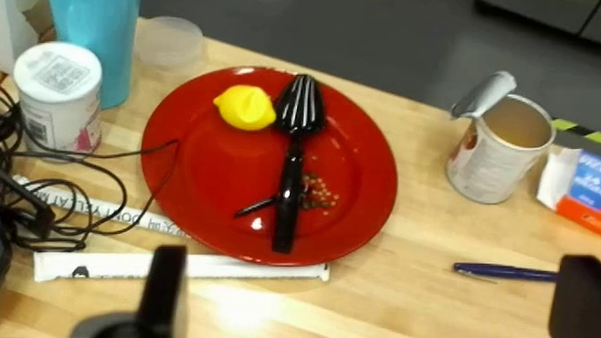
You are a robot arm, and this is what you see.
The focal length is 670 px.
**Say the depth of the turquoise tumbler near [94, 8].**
roughly 60.7 centimeters

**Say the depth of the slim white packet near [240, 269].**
roughly 62.3 centimeters

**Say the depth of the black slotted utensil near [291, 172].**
roughly 68.0 centimeters

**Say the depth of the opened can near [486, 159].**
roughly 69.1 centimeters

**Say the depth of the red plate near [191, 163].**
roughly 68.8 centimeters

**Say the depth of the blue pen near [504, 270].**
roughly 67.4 centimeters

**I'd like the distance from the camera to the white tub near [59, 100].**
roughly 58.9 centimeters

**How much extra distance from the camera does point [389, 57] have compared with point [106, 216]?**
roughly 201.3 centimeters

